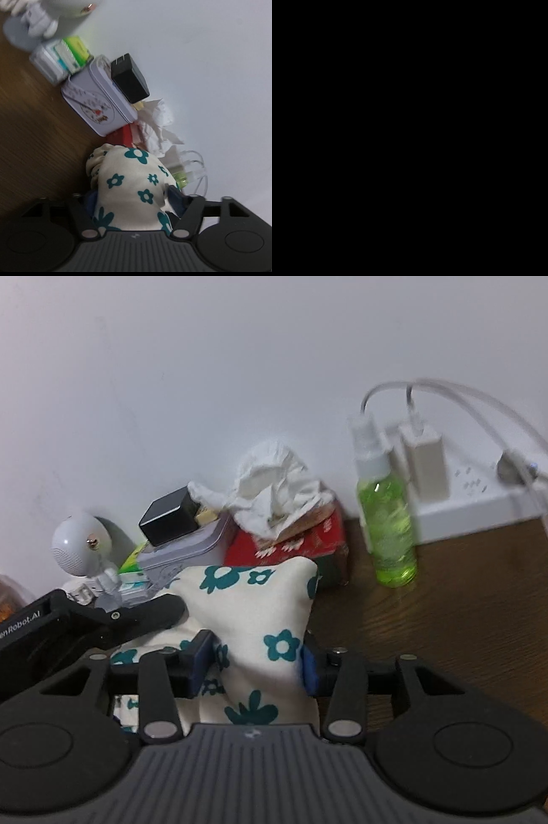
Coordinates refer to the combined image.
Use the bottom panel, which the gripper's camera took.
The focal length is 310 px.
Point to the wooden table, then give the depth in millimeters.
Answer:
[487, 613], 153 millimeters

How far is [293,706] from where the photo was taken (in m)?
0.105

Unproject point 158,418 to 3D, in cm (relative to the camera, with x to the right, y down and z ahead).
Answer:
(-9.8, -11.5, 23.8)

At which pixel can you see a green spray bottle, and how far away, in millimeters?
[385, 529], 180 millimeters

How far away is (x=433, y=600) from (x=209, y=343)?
9.44 inches

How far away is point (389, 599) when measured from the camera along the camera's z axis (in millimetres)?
197

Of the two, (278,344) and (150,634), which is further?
(278,344)

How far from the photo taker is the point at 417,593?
191 millimetres

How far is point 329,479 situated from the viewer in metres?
0.247

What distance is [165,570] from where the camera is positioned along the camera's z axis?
25.9 centimetres

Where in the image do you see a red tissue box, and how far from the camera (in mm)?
[297,533], 237 mm

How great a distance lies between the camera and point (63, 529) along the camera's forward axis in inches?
12.49

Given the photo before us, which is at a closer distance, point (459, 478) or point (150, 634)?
point (150, 634)

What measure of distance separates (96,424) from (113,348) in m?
0.080

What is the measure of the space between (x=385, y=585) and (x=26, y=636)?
0.697ft

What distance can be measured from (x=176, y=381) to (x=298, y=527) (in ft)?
0.506

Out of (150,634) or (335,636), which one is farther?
(335,636)

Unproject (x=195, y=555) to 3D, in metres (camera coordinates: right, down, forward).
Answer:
(-0.063, 0.004, 0.246)

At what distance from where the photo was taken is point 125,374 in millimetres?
216

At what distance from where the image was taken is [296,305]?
0.168 meters
